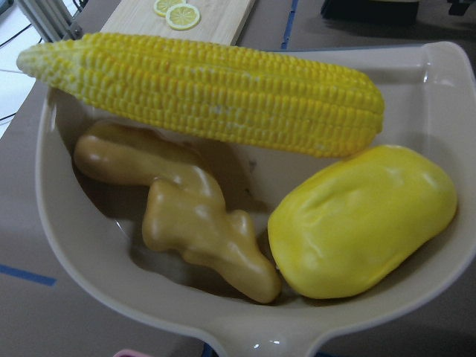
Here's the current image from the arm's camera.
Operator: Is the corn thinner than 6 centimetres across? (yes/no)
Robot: yes
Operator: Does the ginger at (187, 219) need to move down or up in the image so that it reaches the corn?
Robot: up
